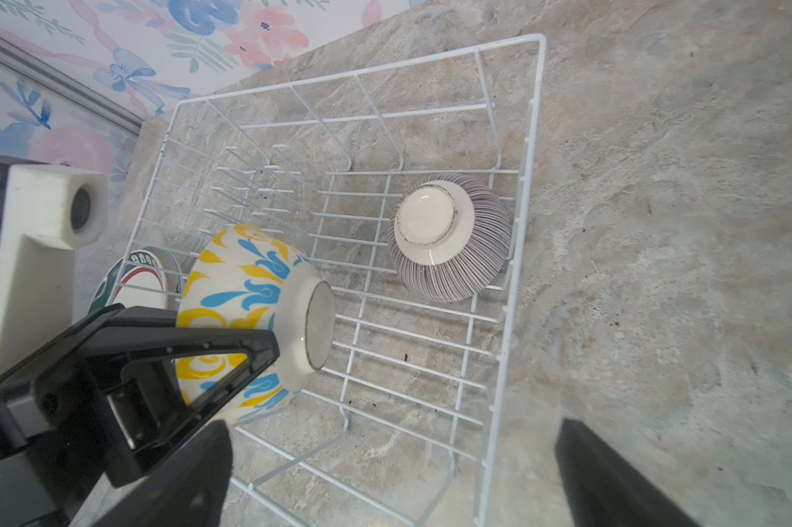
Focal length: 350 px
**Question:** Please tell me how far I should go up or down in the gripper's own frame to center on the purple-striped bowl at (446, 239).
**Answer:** The gripper's vertical error to the purple-striped bowl at (446, 239), expressed in its own frame, is 1.2 inches down.

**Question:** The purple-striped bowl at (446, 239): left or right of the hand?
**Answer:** That's right.

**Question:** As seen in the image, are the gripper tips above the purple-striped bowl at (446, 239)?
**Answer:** No.

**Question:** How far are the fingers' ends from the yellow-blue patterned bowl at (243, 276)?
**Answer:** Around 5.2 inches to the yellow-blue patterned bowl at (243, 276).

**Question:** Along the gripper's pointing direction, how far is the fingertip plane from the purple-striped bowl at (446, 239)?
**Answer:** Something like 7.0 inches.

